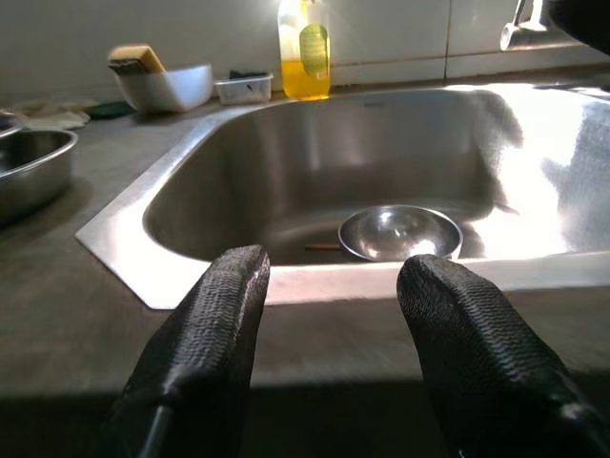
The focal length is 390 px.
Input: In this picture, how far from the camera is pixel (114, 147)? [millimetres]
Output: 397 millimetres
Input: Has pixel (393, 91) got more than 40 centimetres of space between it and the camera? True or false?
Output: true
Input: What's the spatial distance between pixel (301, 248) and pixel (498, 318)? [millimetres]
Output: 496 millimetres
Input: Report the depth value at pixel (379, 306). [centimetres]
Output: 13.6 centimetres
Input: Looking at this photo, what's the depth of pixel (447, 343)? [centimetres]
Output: 7.4 centimetres
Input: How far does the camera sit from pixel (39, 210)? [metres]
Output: 0.256 metres
